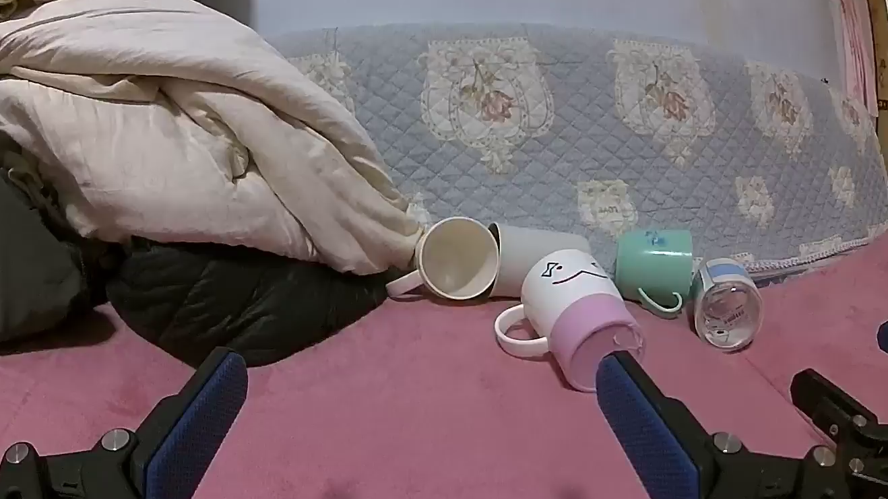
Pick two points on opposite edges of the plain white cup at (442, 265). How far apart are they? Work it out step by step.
True size: about 7.7 cm
Edges: (441, 297), (445, 219)
Size in the image = sqrt((445 - 441)^2 + (297 - 219)^2) = 78 px
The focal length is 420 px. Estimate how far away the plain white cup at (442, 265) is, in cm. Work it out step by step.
Depth = focal length * true size / size in the image = 420 * 7.7 / 78 = 41.5 cm
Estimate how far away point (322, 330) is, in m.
0.331
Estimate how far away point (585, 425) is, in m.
0.222
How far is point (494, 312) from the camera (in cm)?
38.9
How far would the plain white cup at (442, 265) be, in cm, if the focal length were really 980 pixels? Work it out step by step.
Depth = focal length * true size / size in the image = 980 * 7.7 / 78 = 96.7 cm
